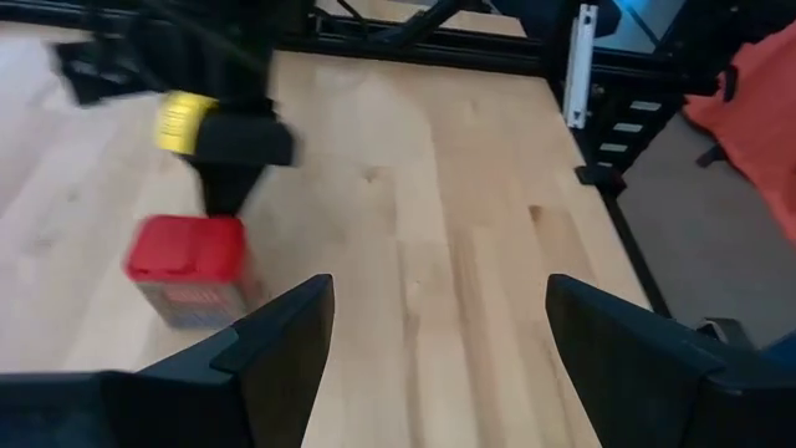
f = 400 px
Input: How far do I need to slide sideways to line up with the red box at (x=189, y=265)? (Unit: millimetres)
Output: Estimate: 137 mm to the left.
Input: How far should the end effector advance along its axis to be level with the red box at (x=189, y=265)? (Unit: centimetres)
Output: About 12.1 cm along the axis.
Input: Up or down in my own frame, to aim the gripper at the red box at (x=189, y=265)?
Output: You'd move down.
